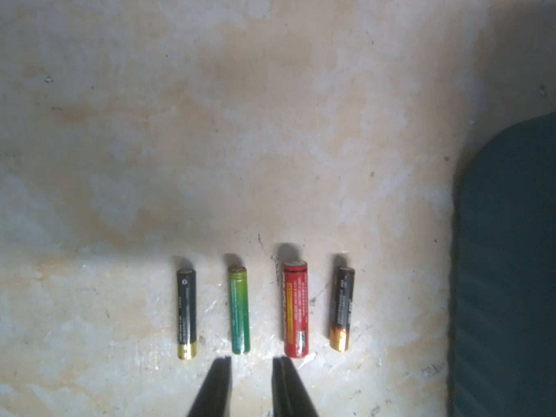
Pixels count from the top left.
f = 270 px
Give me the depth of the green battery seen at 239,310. It's roughly 14.0 cm from the lens.
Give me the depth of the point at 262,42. It's roughly 14.0 cm from the lens.
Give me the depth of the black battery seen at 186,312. It's roughly 13.5 cm from the lens.
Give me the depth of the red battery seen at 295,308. It's roughly 14.1 cm from the lens.
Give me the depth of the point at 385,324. It's roughly 16.5 cm from the lens.
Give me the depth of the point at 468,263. It's roughly 15.1 cm from the lens.
